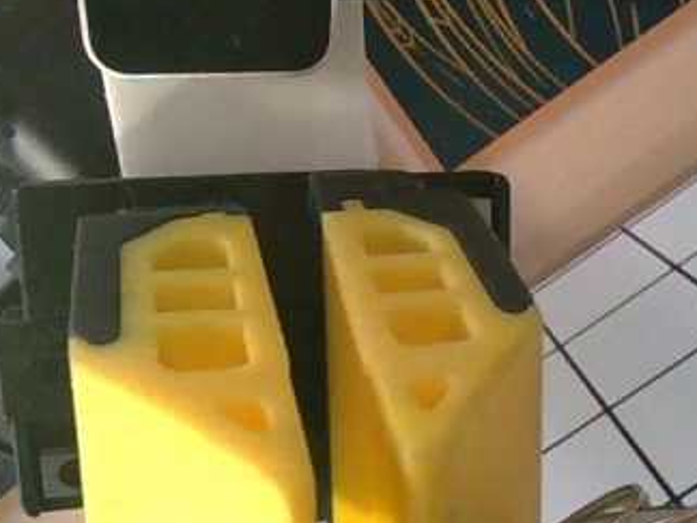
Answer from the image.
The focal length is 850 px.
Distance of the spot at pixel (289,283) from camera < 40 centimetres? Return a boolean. true
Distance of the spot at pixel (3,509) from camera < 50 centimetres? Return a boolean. false
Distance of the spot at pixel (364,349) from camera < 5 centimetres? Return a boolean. false
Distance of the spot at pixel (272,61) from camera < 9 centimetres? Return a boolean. false
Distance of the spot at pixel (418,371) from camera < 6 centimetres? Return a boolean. false
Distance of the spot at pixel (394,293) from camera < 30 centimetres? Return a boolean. true
